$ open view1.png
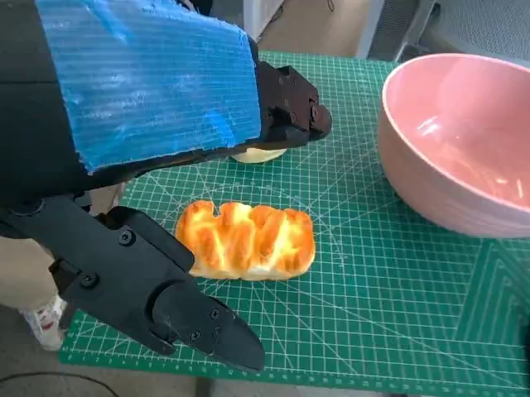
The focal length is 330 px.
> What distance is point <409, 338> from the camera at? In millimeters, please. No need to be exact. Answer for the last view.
254 millimetres.
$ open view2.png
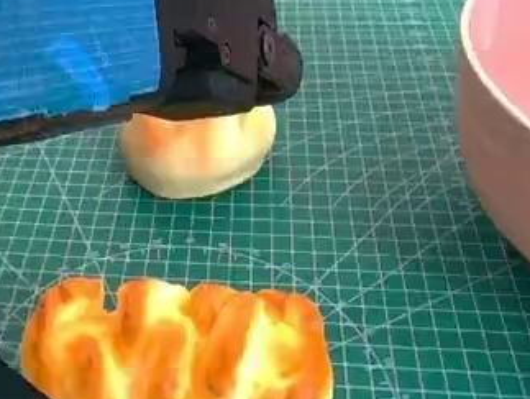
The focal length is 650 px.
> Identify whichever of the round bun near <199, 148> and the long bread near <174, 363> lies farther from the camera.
The round bun.
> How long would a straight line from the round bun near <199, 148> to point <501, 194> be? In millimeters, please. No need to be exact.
130 millimetres.
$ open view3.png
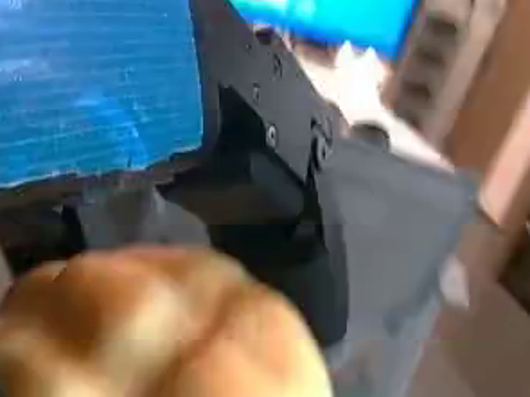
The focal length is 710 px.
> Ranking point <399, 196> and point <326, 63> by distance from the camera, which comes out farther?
Point <326, 63>.
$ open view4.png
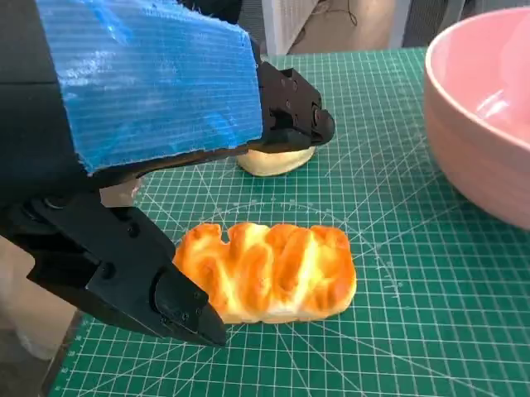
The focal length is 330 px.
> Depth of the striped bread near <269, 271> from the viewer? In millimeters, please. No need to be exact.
187 millimetres.
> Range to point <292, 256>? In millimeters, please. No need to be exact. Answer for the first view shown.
250 millimetres.
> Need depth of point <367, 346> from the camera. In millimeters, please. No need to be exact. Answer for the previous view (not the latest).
1188 millimetres.
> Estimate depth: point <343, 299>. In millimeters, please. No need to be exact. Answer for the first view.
270 millimetres.
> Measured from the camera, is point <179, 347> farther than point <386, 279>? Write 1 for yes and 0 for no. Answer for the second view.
0
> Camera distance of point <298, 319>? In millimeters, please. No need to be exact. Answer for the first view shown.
259 millimetres.
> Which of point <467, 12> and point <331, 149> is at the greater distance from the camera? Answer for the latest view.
Point <467, 12>.
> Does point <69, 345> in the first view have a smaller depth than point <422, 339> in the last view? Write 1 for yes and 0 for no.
0
